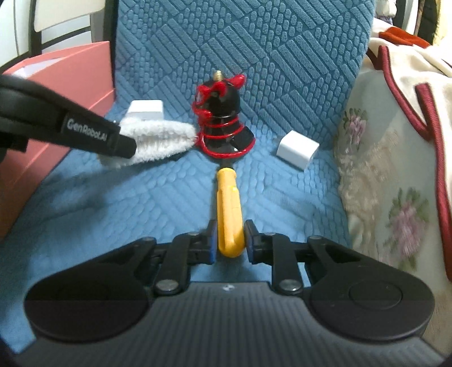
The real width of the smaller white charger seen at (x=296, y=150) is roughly 4.6 cm.
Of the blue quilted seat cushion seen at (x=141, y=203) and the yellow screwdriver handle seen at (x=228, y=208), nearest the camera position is the yellow screwdriver handle.
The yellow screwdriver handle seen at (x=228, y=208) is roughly 2.0 cm across.
